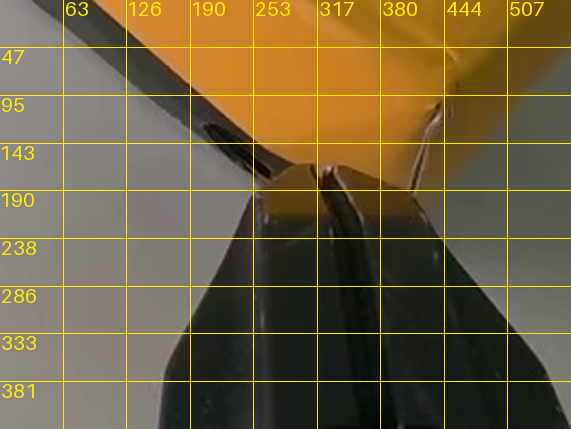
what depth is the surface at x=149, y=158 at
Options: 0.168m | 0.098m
0.168m
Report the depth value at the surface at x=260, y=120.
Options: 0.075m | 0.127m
0.127m
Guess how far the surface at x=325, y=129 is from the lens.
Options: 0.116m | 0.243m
0.116m
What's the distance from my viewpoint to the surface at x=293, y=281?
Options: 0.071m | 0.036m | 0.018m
0.071m
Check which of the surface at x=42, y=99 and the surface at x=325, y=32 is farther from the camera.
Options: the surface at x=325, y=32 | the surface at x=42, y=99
the surface at x=42, y=99
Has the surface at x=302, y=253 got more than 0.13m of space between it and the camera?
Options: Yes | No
No
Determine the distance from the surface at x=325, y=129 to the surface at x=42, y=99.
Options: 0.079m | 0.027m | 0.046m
0.079m
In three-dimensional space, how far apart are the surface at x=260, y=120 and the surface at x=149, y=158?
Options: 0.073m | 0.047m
0.047m
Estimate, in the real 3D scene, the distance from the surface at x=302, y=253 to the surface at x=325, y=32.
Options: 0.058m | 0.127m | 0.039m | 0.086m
0.039m
